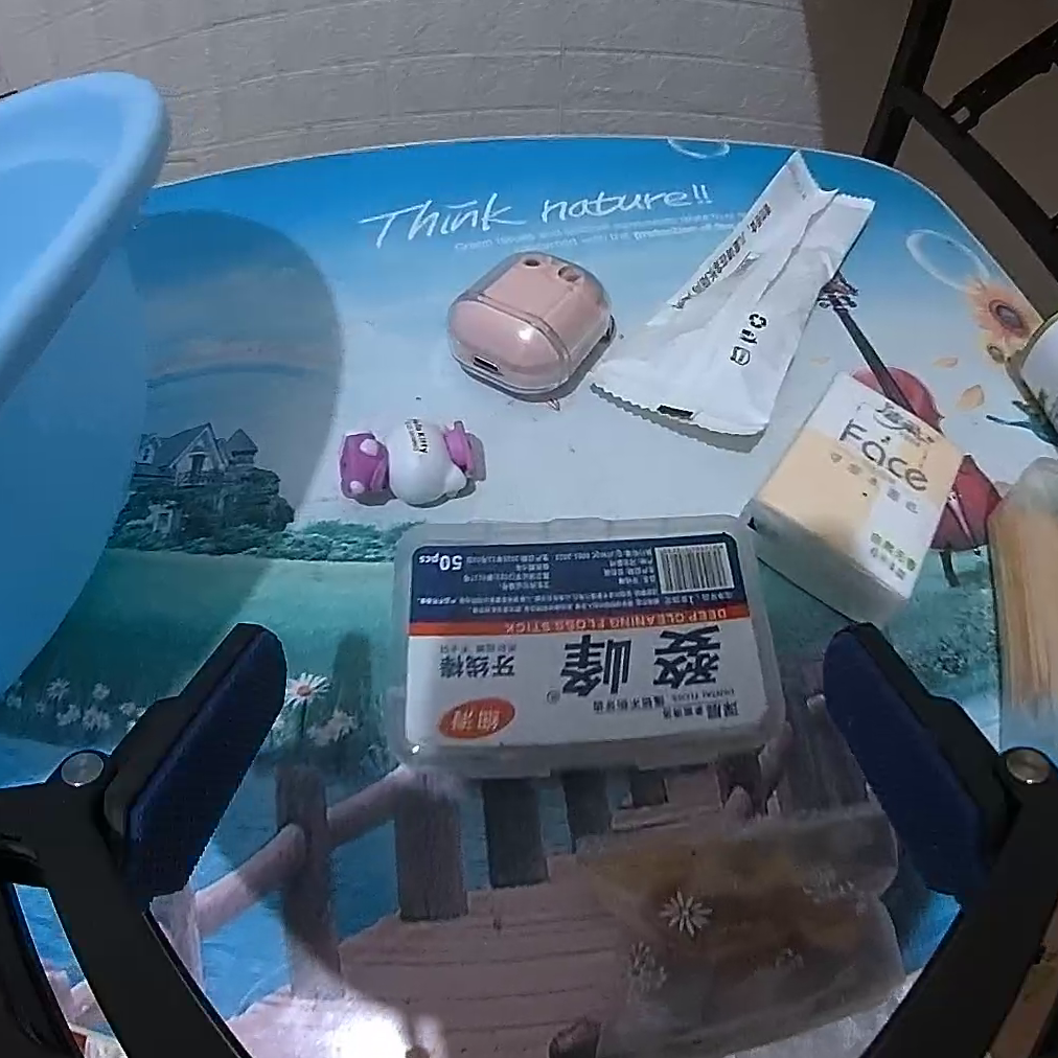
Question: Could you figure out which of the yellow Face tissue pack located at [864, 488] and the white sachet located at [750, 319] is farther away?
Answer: The white sachet

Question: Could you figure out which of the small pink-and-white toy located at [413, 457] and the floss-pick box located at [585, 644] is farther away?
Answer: The small pink-and-white toy

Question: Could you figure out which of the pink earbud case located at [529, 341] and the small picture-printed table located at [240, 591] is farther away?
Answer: The pink earbud case

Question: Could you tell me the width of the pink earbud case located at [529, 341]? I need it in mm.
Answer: Approx. 47 mm

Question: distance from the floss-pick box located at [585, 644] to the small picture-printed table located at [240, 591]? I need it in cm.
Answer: Approx. 9.2 cm

